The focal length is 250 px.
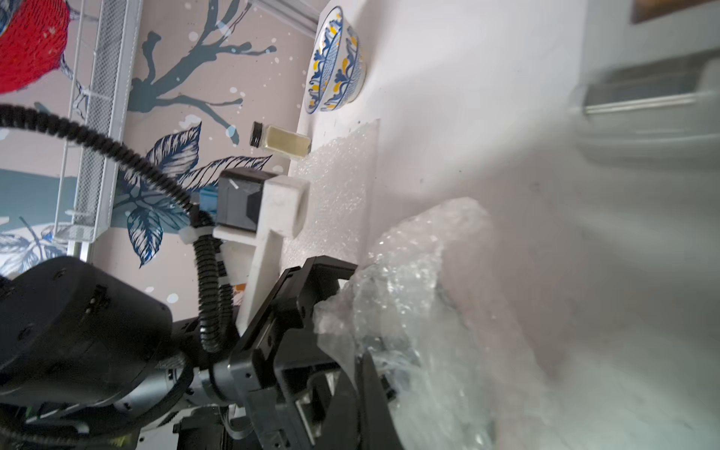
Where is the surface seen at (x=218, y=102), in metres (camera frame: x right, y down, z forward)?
(-0.321, -0.258, 0.581)

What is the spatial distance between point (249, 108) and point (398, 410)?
0.67 meters

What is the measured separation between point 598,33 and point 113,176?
690 mm

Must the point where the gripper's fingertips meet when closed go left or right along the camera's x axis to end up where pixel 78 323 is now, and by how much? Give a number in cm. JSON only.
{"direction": "left", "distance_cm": 12.7}

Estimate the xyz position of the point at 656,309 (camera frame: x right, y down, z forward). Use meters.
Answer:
(0.114, 0.031, 0.096)

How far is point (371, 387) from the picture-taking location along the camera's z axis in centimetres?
7.5

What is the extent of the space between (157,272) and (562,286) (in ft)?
2.45

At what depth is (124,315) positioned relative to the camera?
132 millimetres

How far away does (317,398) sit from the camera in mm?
132

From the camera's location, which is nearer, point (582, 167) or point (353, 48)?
point (582, 167)

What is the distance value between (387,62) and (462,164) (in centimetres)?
18.1

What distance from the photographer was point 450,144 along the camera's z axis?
0.627ft

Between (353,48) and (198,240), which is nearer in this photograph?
(198,240)

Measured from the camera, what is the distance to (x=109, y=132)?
17.77 inches

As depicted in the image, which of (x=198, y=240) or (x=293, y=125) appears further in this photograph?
(x=293, y=125)

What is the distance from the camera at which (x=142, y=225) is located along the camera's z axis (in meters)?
0.57

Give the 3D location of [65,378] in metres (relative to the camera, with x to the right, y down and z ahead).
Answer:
(-0.133, 0.066, 0.115)

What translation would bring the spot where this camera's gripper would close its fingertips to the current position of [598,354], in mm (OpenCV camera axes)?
(103, 2, 13)

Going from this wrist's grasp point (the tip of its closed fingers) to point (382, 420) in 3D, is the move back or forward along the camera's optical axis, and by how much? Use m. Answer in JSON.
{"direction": "back", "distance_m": 0.031}

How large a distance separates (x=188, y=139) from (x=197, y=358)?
0.56 meters

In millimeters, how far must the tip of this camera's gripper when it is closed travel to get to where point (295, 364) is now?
39

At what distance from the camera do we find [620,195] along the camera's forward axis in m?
0.11

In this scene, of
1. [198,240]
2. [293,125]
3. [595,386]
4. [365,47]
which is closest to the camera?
[595,386]

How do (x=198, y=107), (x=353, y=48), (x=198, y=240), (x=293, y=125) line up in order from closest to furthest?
(x=198, y=240) < (x=353, y=48) < (x=198, y=107) < (x=293, y=125)

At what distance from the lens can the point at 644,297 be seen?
9.9 cm

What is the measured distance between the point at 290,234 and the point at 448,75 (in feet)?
0.56

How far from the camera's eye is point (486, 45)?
17.7 cm
